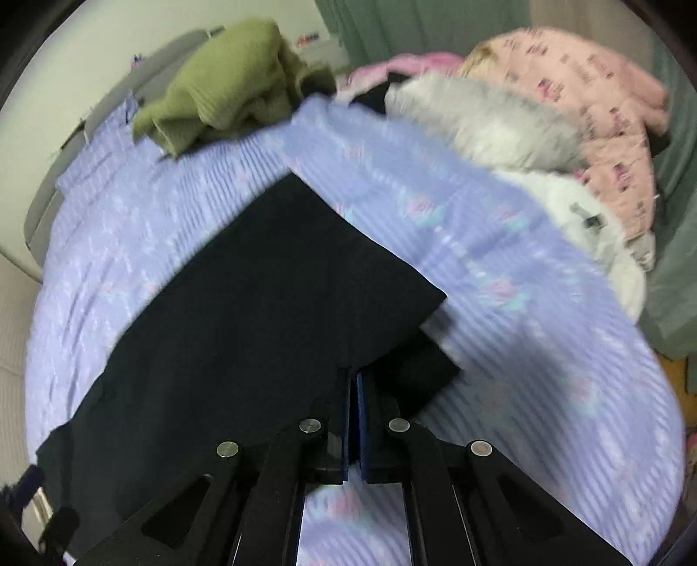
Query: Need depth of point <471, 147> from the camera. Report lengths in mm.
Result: The distance between the lens and point <471, 147> is 242 mm.
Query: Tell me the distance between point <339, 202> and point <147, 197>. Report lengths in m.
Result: Straight-line distance, point <339, 202> to point <147, 197>: 0.399 m.
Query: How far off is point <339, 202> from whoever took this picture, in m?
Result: Measured from the camera, point <339, 202> is 0.206 m away.
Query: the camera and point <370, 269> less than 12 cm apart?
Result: no
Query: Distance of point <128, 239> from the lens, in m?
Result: In this image, the depth of point <128, 239> is roughly 0.307 m.
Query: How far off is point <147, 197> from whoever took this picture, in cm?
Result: Point <147, 197> sits 35.2 cm from the camera.
